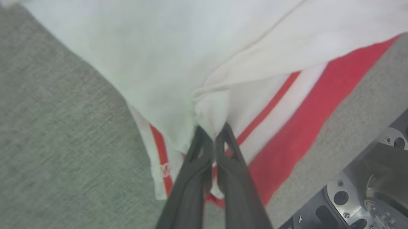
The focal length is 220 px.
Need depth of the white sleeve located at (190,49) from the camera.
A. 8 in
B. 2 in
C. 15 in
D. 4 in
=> D
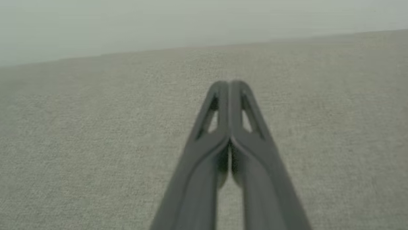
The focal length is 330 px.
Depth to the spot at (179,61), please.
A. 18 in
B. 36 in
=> A
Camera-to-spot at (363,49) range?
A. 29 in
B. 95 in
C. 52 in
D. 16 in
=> D
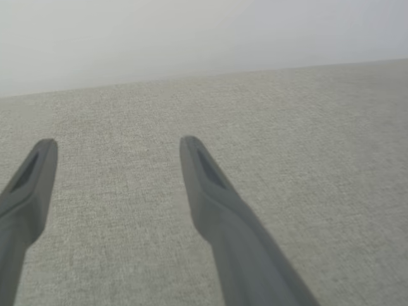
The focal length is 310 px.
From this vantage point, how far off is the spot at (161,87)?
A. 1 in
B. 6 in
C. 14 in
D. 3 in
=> C
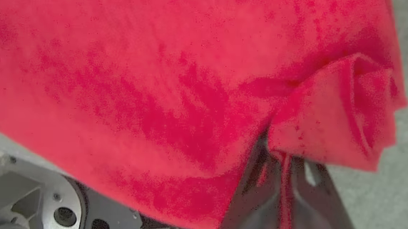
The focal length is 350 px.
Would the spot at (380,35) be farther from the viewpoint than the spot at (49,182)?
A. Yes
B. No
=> B
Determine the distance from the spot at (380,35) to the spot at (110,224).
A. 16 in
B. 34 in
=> A
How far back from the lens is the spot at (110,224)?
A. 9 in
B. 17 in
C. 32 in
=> B
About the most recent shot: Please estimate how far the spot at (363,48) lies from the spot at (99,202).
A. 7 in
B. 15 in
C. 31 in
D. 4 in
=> B
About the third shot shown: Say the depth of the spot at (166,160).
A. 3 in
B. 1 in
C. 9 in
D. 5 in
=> C
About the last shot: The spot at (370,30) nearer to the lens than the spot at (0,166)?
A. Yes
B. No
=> A
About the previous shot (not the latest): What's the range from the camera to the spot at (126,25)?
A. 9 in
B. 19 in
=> B
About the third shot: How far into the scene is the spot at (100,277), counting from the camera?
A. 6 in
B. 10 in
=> A
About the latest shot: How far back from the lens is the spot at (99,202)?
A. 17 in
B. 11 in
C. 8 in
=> A
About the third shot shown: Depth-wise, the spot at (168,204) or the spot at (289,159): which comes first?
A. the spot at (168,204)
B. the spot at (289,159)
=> A
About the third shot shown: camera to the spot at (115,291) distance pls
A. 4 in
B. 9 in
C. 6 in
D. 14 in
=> C
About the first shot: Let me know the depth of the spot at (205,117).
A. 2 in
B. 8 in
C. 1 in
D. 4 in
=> D
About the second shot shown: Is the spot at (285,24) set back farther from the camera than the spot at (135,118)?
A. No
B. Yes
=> B
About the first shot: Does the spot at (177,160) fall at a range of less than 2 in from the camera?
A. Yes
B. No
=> B
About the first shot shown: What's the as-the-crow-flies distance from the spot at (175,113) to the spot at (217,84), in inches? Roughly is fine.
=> 1 in
